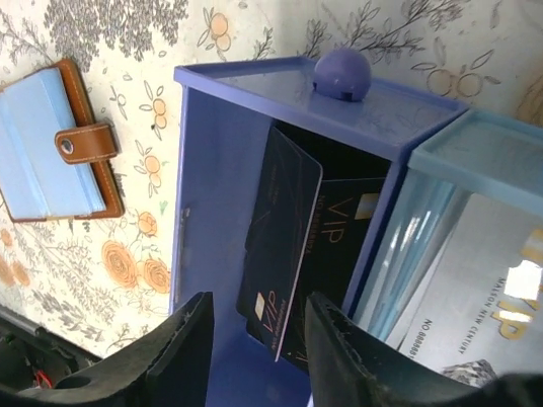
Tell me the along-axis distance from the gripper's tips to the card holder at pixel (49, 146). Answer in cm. 16.1 centimetres
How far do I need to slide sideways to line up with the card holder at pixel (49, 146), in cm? left by 14.3 centimetres
